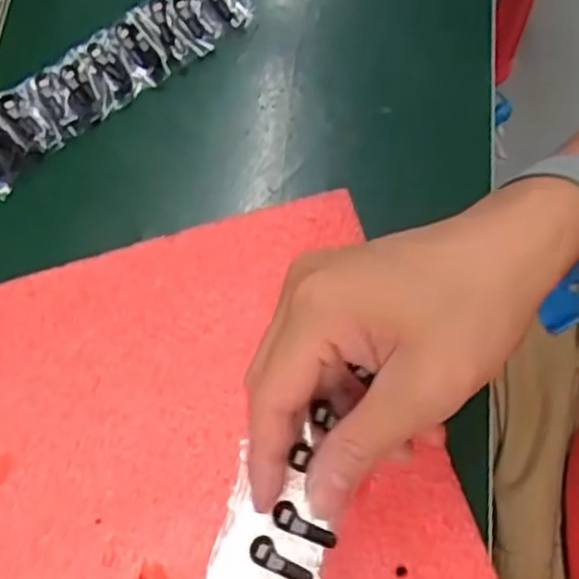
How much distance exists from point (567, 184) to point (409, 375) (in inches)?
4.12

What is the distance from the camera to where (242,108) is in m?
0.43

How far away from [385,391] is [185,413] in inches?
4.97

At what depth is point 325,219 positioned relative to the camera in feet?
1.28

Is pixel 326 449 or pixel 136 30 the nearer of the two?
pixel 326 449

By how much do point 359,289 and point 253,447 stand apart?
0.243 ft

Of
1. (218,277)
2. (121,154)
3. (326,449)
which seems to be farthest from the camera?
(121,154)

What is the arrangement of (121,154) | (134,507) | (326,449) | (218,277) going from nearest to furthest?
(326,449), (134,507), (218,277), (121,154)

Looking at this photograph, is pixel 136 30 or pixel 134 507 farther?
pixel 136 30

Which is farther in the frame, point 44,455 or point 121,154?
point 121,154

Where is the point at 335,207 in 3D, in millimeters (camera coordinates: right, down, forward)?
(25, -44, 392)

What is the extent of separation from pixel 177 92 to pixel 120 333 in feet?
0.51

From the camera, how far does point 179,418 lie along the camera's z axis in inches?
13.84

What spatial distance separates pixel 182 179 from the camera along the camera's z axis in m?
0.42

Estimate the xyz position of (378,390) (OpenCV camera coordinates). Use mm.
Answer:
(33, 37, 265)

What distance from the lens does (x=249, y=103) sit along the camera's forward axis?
0.43 metres

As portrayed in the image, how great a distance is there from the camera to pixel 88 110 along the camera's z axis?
40.8cm

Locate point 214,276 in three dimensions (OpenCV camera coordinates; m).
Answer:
(-0.040, -0.007, 0.380)

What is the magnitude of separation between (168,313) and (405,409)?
154 mm

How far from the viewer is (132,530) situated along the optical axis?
1.088 feet

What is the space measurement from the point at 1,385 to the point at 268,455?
15.7 centimetres

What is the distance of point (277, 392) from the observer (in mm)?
269

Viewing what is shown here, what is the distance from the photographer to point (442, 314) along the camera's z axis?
10.10 inches
